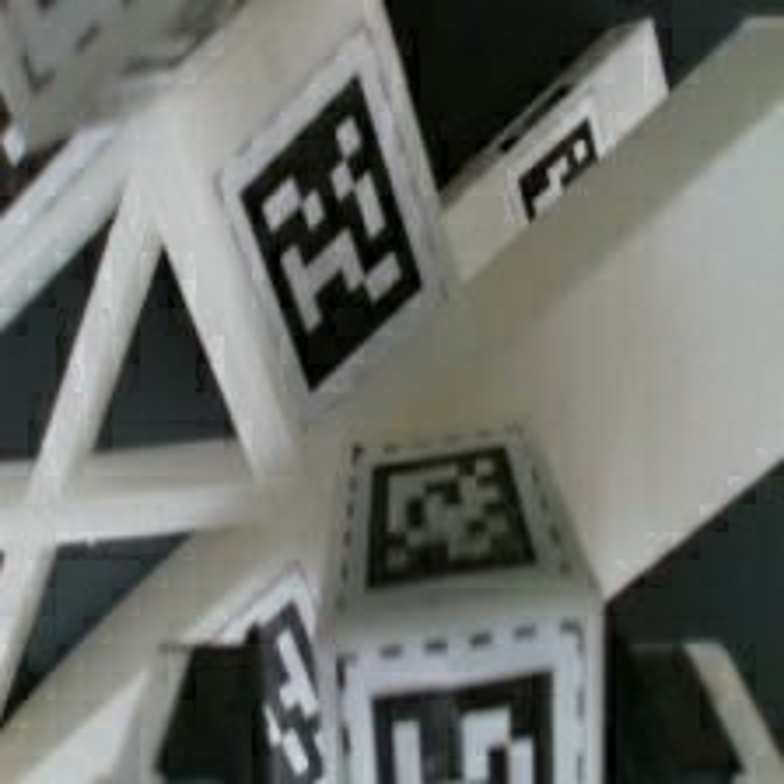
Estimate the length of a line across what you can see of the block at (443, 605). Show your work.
True size ~ 2.9 cm
Opposite edges: (330, 605), (600, 605)
Size in pixels = 600 - 330 = 270 px
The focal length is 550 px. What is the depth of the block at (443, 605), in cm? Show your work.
Distance from the camera = focal length * true size / size in pixels = 550 * 2.9 / 270 = 5.9 cm
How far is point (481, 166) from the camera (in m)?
0.16
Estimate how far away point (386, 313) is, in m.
0.08
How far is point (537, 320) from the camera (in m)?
0.08
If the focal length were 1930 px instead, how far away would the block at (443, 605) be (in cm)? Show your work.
Distance from the camera = focal length * true size / size in pixels = 1930 * 2.9 / 270 = 20.7 cm
